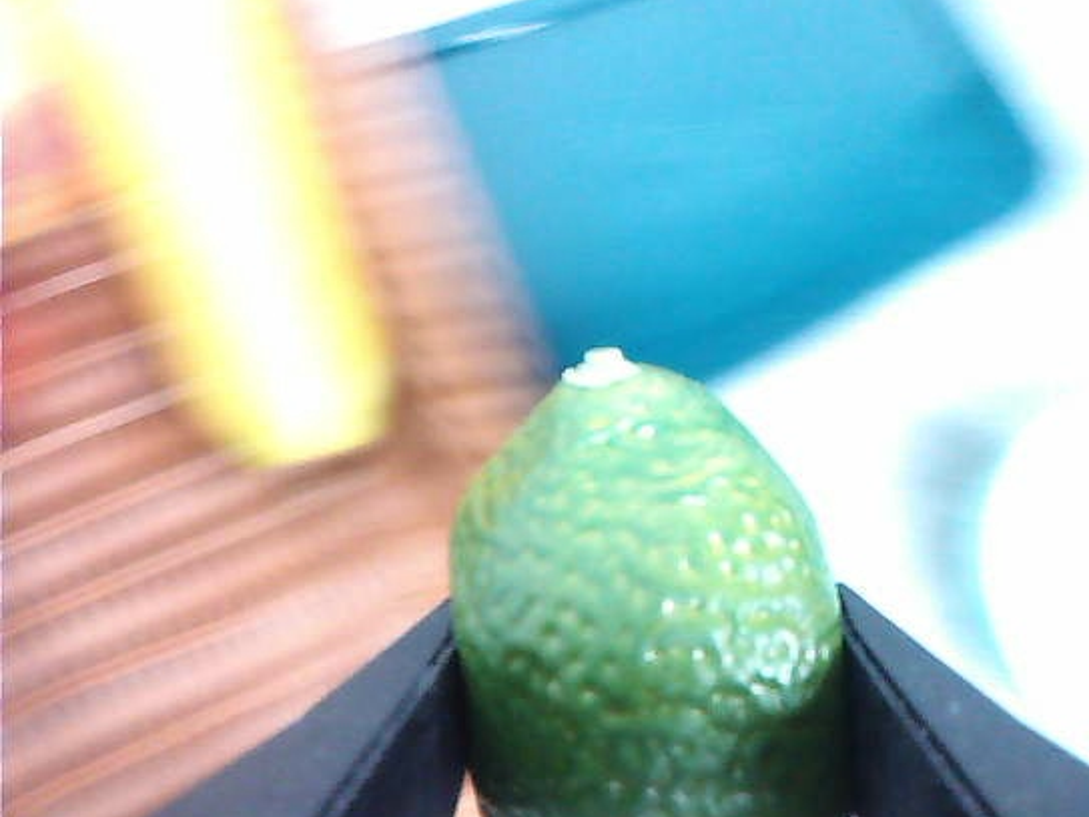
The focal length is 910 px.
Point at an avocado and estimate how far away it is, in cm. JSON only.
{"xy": [646, 619], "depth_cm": 9.7}
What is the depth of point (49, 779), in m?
0.24
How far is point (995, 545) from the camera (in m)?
0.33
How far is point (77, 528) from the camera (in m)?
0.26
